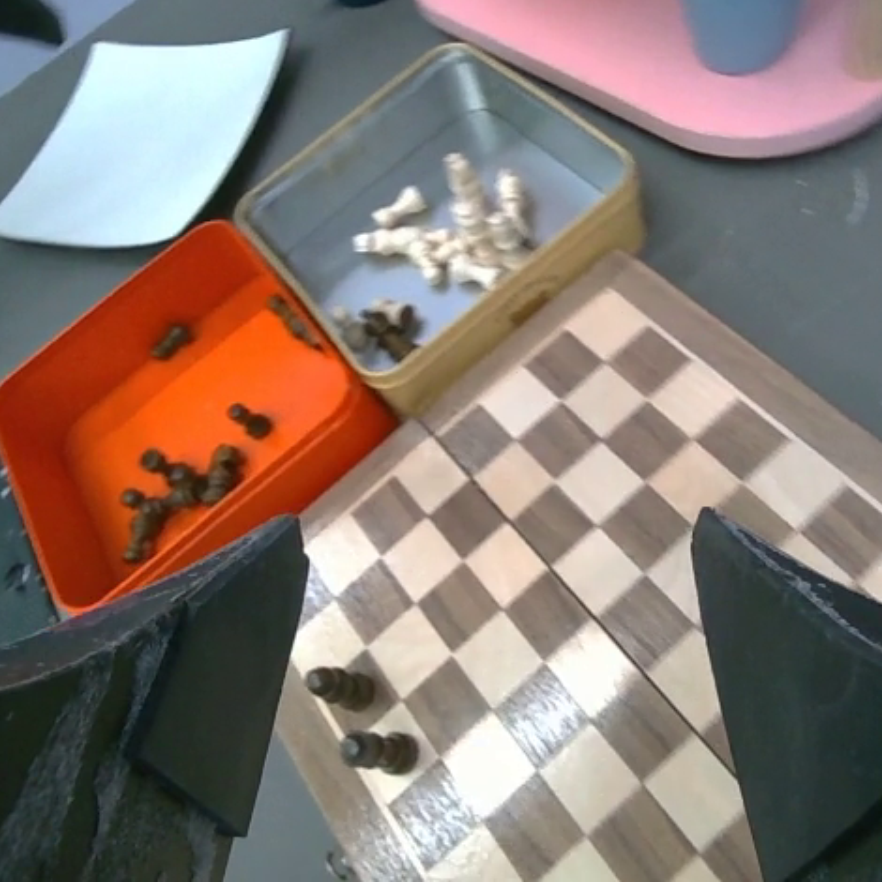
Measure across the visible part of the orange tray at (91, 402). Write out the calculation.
True size ≈ 18.2 cm
Edges: (32, 541), (288, 335)
Size in the image = sqrt((288 - 32)^2 + (541 - 335)^2) = 329 px
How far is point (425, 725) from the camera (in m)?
0.318
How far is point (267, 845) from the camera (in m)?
0.338
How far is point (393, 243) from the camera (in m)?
0.456
